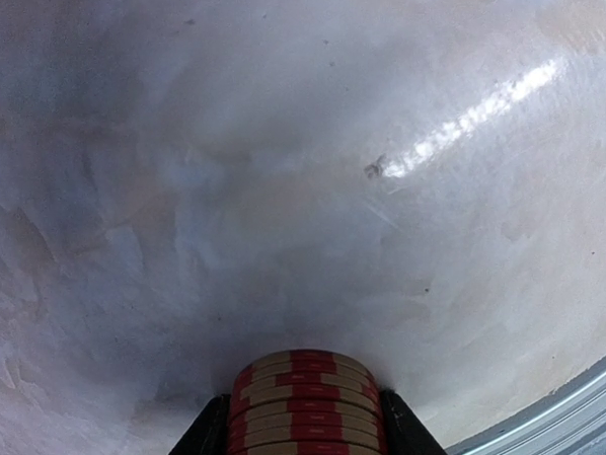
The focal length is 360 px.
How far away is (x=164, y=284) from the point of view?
0.07 meters

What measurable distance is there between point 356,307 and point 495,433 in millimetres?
90

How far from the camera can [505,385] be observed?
0.302 feet

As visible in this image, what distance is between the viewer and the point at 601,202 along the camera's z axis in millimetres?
65

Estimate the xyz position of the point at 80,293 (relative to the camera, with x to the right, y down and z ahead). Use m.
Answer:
(-0.054, 0.016, 0.075)

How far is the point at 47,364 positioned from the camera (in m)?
0.09

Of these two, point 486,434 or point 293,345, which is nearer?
point 293,345

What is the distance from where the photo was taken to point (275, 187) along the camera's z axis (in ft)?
0.21

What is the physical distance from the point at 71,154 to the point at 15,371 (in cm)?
9.3

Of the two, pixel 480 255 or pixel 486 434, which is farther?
pixel 486 434

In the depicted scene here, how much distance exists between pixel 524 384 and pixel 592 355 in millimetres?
29

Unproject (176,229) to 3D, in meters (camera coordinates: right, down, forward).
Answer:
(-0.025, 0.000, 0.067)

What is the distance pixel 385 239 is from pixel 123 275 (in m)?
0.06

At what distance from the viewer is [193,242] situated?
69 millimetres

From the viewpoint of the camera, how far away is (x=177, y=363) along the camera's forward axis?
0.08m

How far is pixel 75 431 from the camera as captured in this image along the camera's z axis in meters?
0.11

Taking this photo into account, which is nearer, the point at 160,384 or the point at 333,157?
the point at 333,157

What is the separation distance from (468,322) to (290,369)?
0.04 metres

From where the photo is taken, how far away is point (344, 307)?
76 millimetres

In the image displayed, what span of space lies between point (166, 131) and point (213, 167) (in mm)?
11

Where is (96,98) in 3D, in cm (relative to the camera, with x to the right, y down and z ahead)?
(-3.8, -2.4, 5.5)
